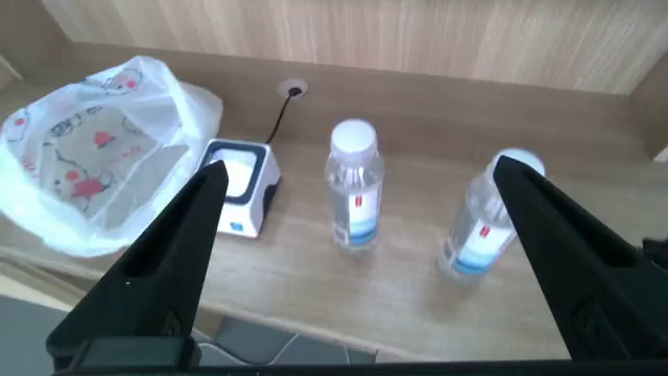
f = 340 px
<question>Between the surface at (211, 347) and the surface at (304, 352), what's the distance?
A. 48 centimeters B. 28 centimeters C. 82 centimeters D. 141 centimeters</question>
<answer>B. 28 centimeters</answer>
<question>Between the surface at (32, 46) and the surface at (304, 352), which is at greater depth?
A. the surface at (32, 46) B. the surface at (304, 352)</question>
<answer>B. the surface at (304, 352)</answer>
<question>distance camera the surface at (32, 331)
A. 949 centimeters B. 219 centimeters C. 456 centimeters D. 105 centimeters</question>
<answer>D. 105 centimeters</answer>
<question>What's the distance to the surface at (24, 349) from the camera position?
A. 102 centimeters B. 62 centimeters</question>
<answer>A. 102 centimeters</answer>
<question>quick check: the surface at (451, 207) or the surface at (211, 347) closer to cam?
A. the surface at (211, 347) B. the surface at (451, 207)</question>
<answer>B. the surface at (451, 207)</answer>
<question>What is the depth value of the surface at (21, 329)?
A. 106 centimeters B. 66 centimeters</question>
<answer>A. 106 centimeters</answer>
